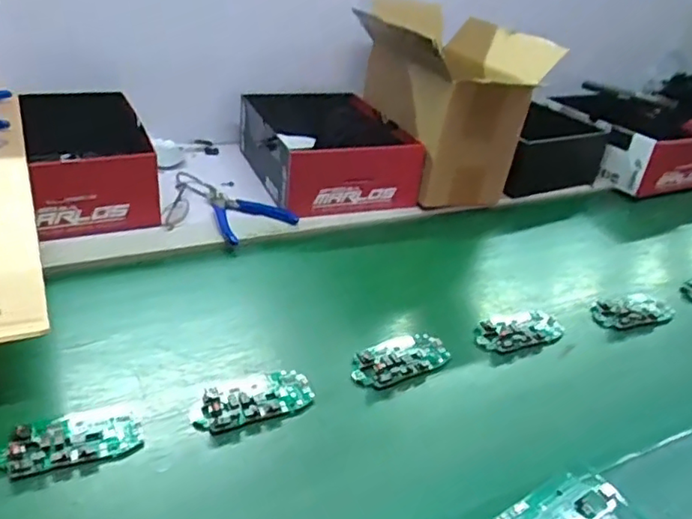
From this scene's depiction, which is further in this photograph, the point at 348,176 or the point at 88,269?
the point at 348,176

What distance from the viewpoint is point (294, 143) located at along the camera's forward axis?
79.3 cm

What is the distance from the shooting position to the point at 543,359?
2.024 ft

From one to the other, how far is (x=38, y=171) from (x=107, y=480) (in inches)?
13.97

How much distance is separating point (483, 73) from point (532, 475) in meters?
0.521

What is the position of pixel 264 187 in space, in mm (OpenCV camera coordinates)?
(-111, -97, 807)

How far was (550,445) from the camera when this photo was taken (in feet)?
1.925

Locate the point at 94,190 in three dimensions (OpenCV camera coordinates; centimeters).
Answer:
(-27.3, -7.5, 64.4)

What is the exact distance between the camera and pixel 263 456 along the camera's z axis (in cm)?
45.9

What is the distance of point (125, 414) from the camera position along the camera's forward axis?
462 mm

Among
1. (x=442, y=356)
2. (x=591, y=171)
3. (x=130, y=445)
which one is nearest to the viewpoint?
(x=130, y=445)

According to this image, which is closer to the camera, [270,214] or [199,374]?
[199,374]

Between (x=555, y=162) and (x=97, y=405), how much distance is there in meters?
0.861

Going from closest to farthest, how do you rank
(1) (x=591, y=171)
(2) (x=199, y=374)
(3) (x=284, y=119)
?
1. (2) (x=199, y=374)
2. (3) (x=284, y=119)
3. (1) (x=591, y=171)

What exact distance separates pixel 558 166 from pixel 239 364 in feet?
2.445

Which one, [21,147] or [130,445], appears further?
[21,147]

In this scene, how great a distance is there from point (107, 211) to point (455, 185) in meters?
0.430

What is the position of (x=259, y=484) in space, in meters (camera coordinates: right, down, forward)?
(-0.064, 0.167, 0.442)

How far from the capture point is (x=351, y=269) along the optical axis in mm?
975

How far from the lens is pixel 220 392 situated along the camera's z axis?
1.602ft

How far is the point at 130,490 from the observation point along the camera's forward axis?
0.414 metres

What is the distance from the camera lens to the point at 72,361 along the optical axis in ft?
1.626

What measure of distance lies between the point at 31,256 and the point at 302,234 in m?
0.350
